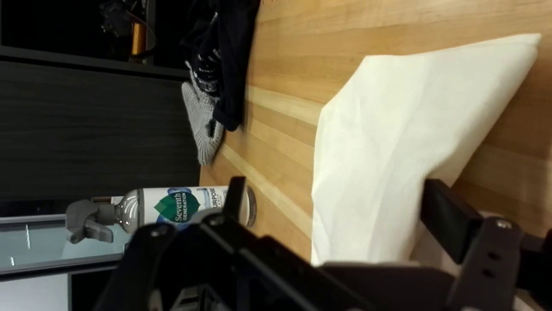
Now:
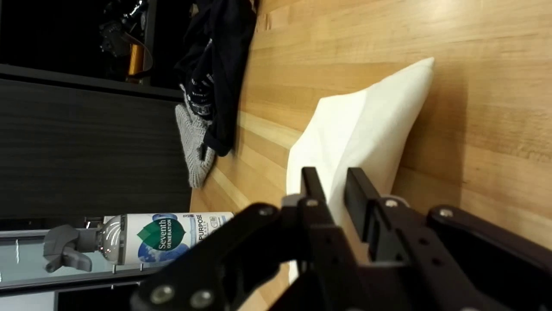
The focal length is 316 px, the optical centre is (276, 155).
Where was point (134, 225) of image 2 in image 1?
[150, 198]
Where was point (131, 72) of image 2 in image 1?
[134, 52]
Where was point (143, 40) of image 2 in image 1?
[145, 19]
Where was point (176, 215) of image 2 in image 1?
[190, 188]
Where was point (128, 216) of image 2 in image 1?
[144, 190]
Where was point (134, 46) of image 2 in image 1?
[136, 24]
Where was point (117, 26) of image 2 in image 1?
[118, 4]
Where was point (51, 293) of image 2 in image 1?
[65, 275]
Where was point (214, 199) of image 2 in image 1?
[223, 175]
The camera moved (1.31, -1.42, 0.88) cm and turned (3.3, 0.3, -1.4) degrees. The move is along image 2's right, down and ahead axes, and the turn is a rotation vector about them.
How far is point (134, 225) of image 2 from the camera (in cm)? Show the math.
In image 1: (150, 198)
Lens distortion: small
Without the rotation = (150, 198) rotated by (-3.3, -0.3, 1.4) degrees = (146, 214)
Parallax in x = 146 - 134 = 12 px
Pixels from centre = 146 - 276 = -130 px
Depth = (focal length · move right - pixels from centre · move ahead) / parallax = (316 · 1.31 - (-130) · 0.88) / 12 = (413.96 - (-114.4)) / 12 = 528.36 / 12 = 44.0 cm
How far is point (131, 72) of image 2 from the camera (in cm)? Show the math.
In image 1: (134, 52)
Lens distortion: small
Without the rotation = (134, 52) rotated by (-3.3, -0.3, 1.4) degrees = (137, 68)
Parallax in x = 137 - 131 = 6 px, too small to triangulate
Depth by eye ≈ 94.7 cm
